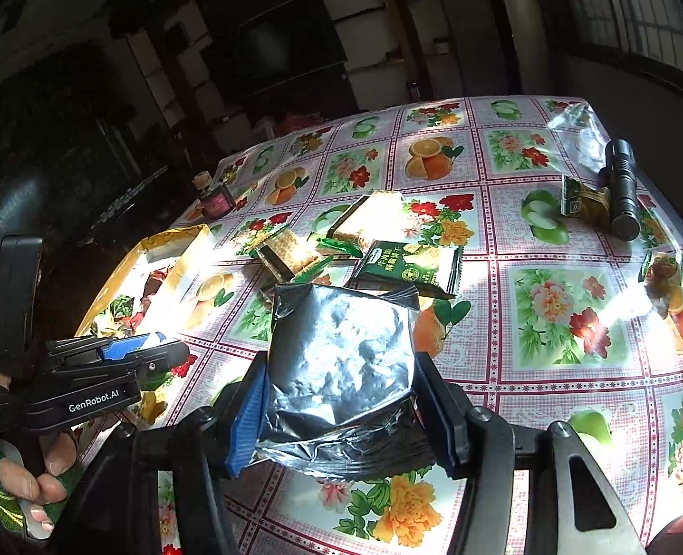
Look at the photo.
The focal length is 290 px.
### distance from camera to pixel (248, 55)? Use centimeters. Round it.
The camera is 188 cm from pixel (248, 55).

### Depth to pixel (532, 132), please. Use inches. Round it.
The depth is 12 in.

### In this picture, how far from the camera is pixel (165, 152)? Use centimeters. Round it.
That's 267 cm.

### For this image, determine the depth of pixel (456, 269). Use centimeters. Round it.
It's roughly 23 cm from the lens.

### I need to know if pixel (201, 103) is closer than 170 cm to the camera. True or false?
False

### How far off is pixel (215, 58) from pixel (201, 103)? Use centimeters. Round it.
Estimated: 54 cm.

